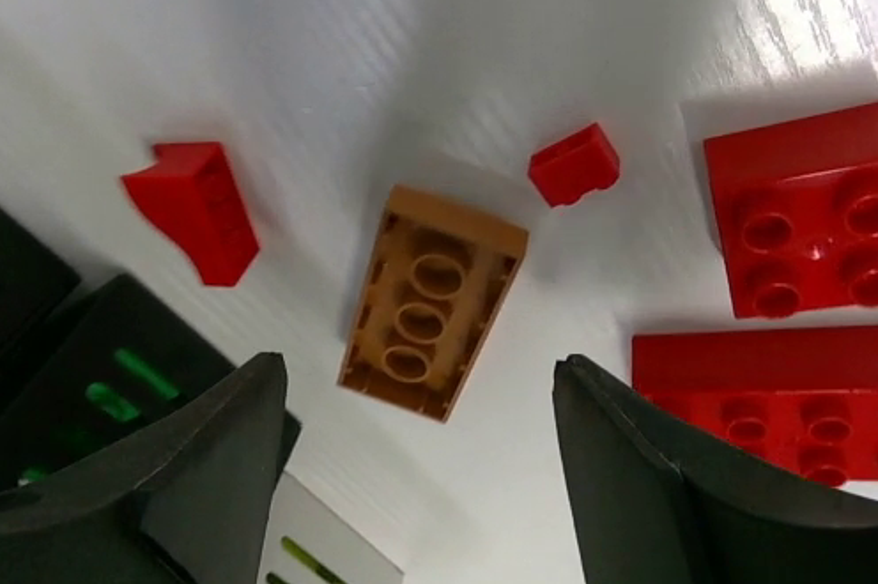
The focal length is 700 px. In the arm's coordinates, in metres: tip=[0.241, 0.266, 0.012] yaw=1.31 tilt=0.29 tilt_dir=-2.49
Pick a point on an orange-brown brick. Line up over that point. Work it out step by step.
Orange-brown brick: at (434, 301)
Where the gripper would land: (436, 306)
Error right in the image ~ -0.001 m
Error up in the image ~ 0.000 m
Image right, in the arm's axes = (cos(yaw), sin(yaw)) = (cos(1.31), sin(1.31)) = (0.258, 0.966)
Image up, in the arm's axes = (-sin(yaw), cos(yaw)) = (-0.966, 0.258)
Move = error right * image right + error up * image up = -0.001 * (0.258, 0.966) + 0.000 * (-0.966, 0.258) = (0.000, -0.001) m
Goal = tip + move = (0.241, 0.266) + (0.000, -0.001) = (0.241, 0.265) m
Length of the move = sqrt(0.000**2 + (-0.001)**2) = 0.001 m
Lined up before the move (within 0.02 m)? 0.001 < 0.02, so yes
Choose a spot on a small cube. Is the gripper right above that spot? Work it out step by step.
Small cube: at (576, 165)
Where the gripper would land: (436, 306)
Error right in the image ~ 0.027 m
Error up in the image ~ 0.038 m
Image right, in the arm's axes = (cos(yaw), sin(yaw)) = (cos(1.31), sin(1.31)) = (0.258, 0.966)
Image up, in the arm's axes = (-sin(yaw), cos(yaw)) = (-0.966, 0.258)
Move = error right * image right + error up * image up = 0.027 * (0.258, 0.966) + 0.038 * (-0.966, 0.258) = (-0.030, 0.036) m
Goal = tip + move = (0.241, 0.266) + (-0.030, 0.036) = (0.211, 0.302) m
Length of the move = sqrt((-0.030)**2 + 0.036**2) = 0.047 m
Lined up (within 0.02 m)? 0.047 >= 0.02, so no
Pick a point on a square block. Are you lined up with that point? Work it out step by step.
Square block: at (811, 206)
Where the gripper would land: (436, 306)
Error right in the image ~ 0.067 m
Error up in the image ~ 0.043 m
Image right, in the arm's axes = (cos(yaw), sin(yaw)) = (cos(1.31), sin(1.31)) = (0.258, 0.966)
Image up, in the arm's axes = (-sin(yaw), cos(yaw)) = (-0.966, 0.258)
Move = error right * image right + error up * image up = 0.067 * (0.258, 0.966) + 0.043 * (-0.966, 0.258) = (-0.024, 0.076) m
Goal = tip + move = (0.241, 0.266) + (-0.024, 0.076) = (0.217, 0.342) m
Length of the move = sqrt((-0.024)**2 + 0.076**2) = 0.080 m
Lined up (within 0.02 m)? 0.080 >= 0.02, so no
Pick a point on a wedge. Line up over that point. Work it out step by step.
Wedge: at (200, 206)
Where the gripper would land: (436, 306)
Error right in the image ~ -0.054 m
Error up in the image ~ 0.022 m
Image right, in the arm's axes = (cos(yaw), sin(yaw)) = (cos(1.31), sin(1.31)) = (0.258, 0.966)
Image up, in the arm's axes = (-sin(yaw), cos(yaw)) = (-0.966, 0.258)
Move = error right * image right + error up * image up = -0.054 * (0.258, 0.966) + 0.022 * (-0.966, 0.258) = (-0.035, -0.046) m
Goal = tip + move = (0.241, 0.266) + (-0.035, -0.046) = (0.206, 0.220) m
Length of the move = sqrt((-0.035)**2 + (-0.046)**2) = 0.058 m
Lined up before the move (within 0.02 m)? 0.058 >= 0.02, so no
